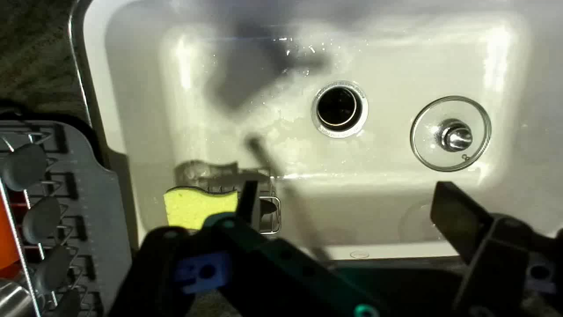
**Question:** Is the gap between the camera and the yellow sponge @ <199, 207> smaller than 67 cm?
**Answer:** yes

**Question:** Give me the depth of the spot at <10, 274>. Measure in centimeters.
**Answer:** 38.8 cm or so.

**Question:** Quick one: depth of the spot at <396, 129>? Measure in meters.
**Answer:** I'd estimate 0.648 m.

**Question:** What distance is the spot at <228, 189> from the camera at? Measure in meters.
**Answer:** The depth is 0.673 m.

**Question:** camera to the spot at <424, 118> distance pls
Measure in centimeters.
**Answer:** 63.3 cm or so.

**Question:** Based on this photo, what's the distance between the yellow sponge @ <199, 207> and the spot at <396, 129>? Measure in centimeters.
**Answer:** Just about 40.7 cm.

